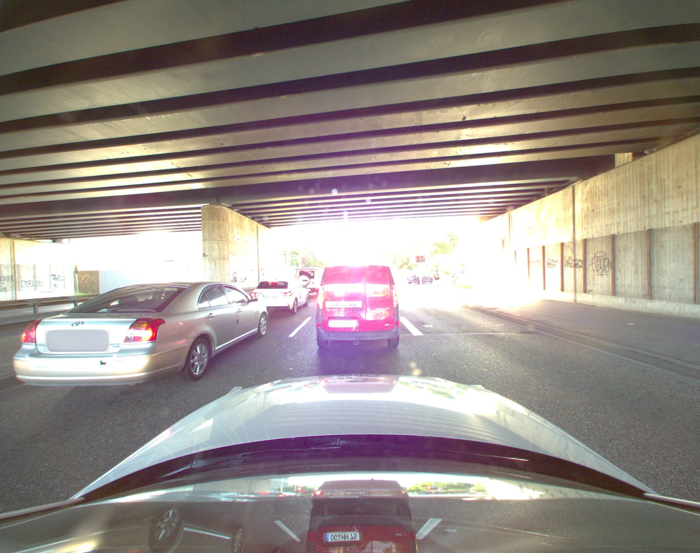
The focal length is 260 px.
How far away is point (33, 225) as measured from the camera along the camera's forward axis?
1734 cm

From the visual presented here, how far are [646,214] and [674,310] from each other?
2.77 metres

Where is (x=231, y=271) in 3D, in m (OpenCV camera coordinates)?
(-6.24, -0.17, 13.27)

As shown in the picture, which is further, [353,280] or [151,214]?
[151,214]

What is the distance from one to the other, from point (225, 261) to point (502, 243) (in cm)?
1503

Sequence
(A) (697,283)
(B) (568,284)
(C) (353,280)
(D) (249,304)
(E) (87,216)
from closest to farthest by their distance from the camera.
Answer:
(C) (353,280) < (D) (249,304) < (A) (697,283) < (B) (568,284) < (E) (87,216)

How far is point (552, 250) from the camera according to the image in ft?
37.3

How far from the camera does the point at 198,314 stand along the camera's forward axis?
3.94 meters

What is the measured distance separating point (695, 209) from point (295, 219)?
1687 centimetres

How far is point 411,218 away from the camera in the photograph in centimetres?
1845

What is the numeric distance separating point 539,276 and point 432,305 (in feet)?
16.9

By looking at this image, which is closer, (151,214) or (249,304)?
(249,304)

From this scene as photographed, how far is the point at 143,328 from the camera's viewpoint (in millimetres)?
3166

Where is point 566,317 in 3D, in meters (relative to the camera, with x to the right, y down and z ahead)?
(6.08, 1.21, 7.53)

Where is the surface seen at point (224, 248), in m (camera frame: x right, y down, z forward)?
(-6.31, -1.26, 12.63)

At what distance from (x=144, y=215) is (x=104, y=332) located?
1581cm

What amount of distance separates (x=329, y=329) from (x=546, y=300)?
10.8 m

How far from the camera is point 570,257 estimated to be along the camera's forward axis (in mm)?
10387

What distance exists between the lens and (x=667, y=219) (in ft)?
23.4

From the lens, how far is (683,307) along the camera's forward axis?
22.4 feet

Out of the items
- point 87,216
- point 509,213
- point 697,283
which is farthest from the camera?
point 87,216

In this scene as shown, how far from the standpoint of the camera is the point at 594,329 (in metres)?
6.04

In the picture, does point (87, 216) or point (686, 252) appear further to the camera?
point (87, 216)
